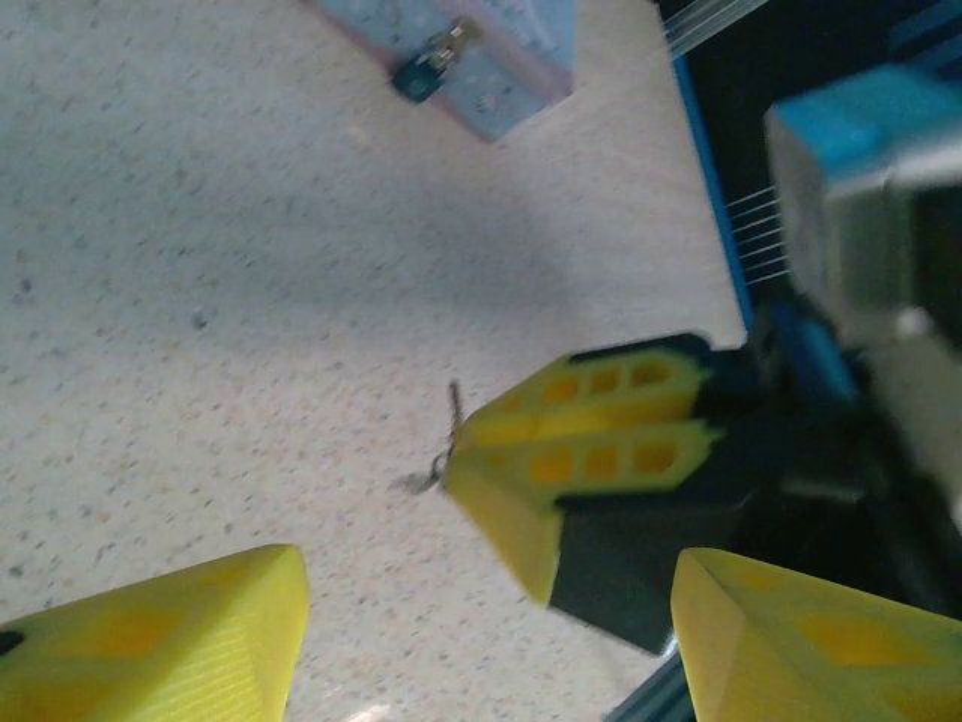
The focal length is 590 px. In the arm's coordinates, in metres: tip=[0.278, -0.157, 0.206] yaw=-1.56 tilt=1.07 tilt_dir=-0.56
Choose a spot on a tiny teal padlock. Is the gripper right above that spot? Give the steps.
Tiny teal padlock: at (426, 71)
Going straight down, the gripper lands at: (134, 573)
Offset right in the image ≈ 0.102 m
Offset up in the image ≈ 0.306 m
Image right, in the arm's axes = (cos(yaw), sin(yaw)) = (cos(-1.56), sin(-1.56)) = (0.011, -1.000)
Image up, in the arm's axes = (-sin(yaw), cos(yaw)) = (1.000, 0.011)
Move = offset right * image right + offset up * image up = 0.102 * (0.011, -1.000) + 0.306 * (1.000, 0.011) = (0.307, -0.099) m
New position = tip + move = (0.278, -0.157) + (0.307, -0.099) = (0.585, -0.256) m
Length of the move = sqrt(0.307^2 + (-0.099)^2) = 0.323 m
Lined up (within 0.02 m)? 0.323 >= 0.02, so no
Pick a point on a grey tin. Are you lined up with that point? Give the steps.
Grey tin: at (511, 45)
Going straight down, the gripper lands at: (134, 573)
Offset right in the image ≈ 0.131 m
Offset up in the image ≈ 0.312 m
Image right, in the arm's axes = (cos(yaw), sin(yaw)) = (cos(-1.56), sin(-1.56)) = (0.011, -1.000)
Image up, in the arm's axes = (-sin(yaw), cos(yaw)) = (1.000, 0.011)
Move = offset right * image right + offset up * image up = 0.131 * (0.011, -1.000) + 0.312 * (1.000, 0.011) = (0.313, -0.128) m
New position = tip + move = (0.278, -0.157) + (0.313, -0.128) = (0.591, -0.285) m
Length of the move = sqrt(0.313^2 + (-0.128)^2) = 0.338 m
Lined up (within 0.02 m)? 0.338 >= 0.02, so no
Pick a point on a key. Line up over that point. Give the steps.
Key: at (456, 402)
Going straight down, the gripper lands at: (134, 573)
Offset right in the image ≈ 0.160 m
Offset up in the image ≈ 0.102 m
Image right, in the arm's axes = (cos(yaw), sin(yaw)) = (cos(-1.56), sin(-1.56)) = (0.011, -1.000)
Image up, in the arm's axes = (-sin(yaw), cos(yaw)) = (1.000, 0.011)
Move = offset right * image right + offset up * image up = 0.160 * (0.011, -1.000) + 0.102 * (1.000, 0.011) = (0.104, -0.159) m
New position = tip + move = (0.278, -0.157) + (0.104, -0.159) = (0.382, -0.316) m
Length of the move = sqrt(0.104^2 + (-0.159)^2) = 0.190 m
Lined up before the move (within 0.02 m)? 0.190 >= 0.02, so no
